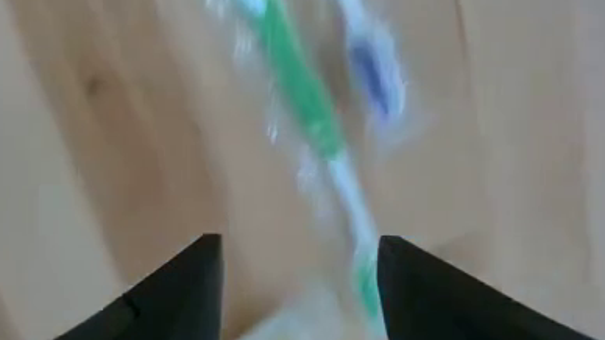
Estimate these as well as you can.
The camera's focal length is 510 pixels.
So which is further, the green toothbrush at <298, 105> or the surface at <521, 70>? surface at <521, 70>
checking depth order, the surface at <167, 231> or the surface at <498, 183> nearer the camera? surface at <167, 231>
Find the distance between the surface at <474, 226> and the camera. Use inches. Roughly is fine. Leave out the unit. 7
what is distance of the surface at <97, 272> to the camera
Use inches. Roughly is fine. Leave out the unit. 6
